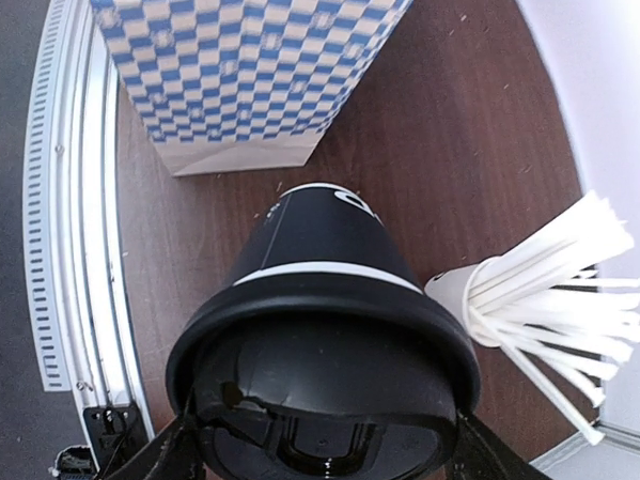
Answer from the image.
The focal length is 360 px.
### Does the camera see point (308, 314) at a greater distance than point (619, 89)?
No.

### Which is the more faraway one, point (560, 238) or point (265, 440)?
Point (560, 238).

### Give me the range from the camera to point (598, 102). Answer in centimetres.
46.6 cm.

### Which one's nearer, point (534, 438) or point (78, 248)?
Point (78, 248).

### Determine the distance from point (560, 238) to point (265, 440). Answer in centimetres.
26.2 cm.

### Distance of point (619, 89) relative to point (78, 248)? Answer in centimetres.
80.7 cm.

